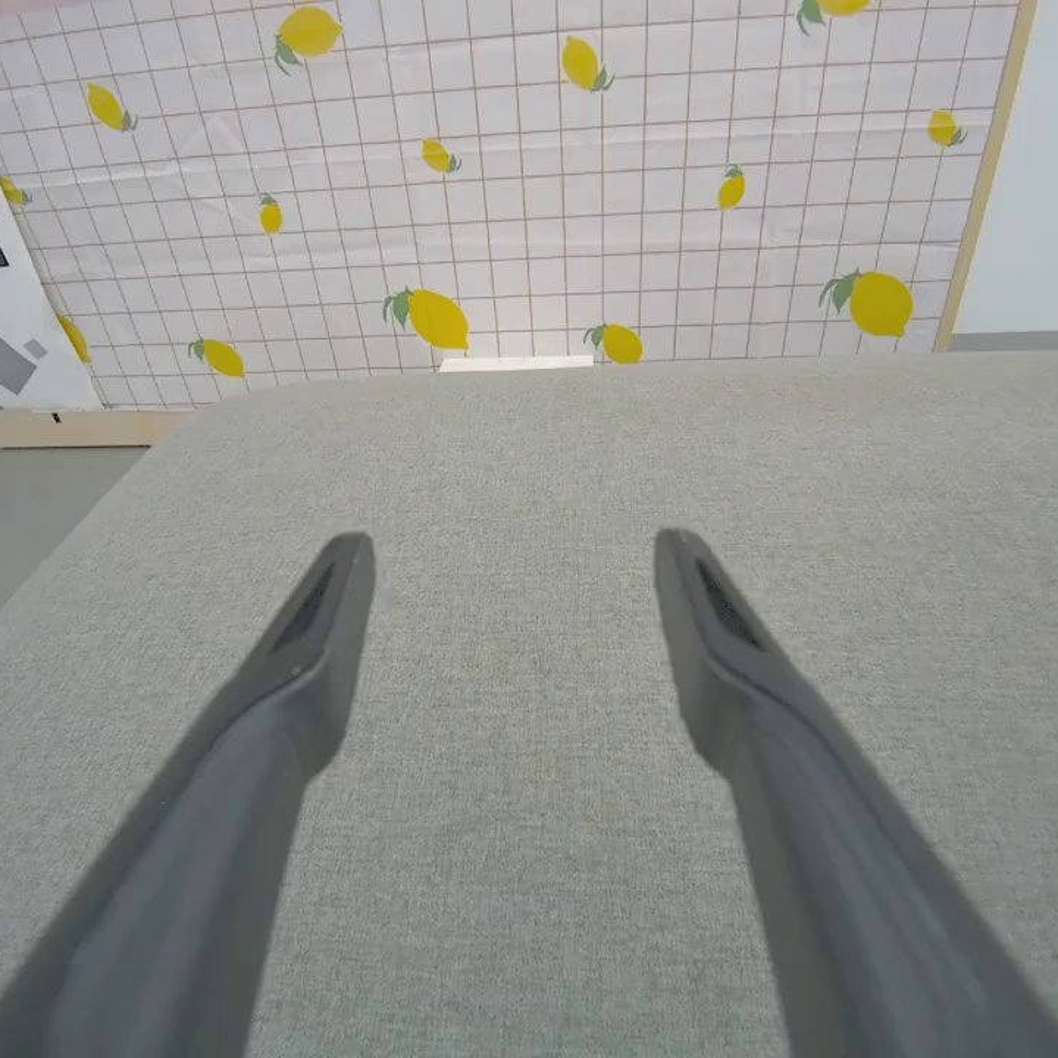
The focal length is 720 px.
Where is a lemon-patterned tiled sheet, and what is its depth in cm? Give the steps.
Location: (351, 188)
Edges: (16, 203), (970, 203)
Apparent size = 970 − 16 = 954 px
Physical size ≈ 123.2 cm
Depth = focal length × physical size / apparent size = 720 × 123.2 / 954 = 93.0 cm
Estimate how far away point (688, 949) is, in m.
0.197
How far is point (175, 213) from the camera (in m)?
0.952
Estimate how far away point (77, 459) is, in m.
1.199
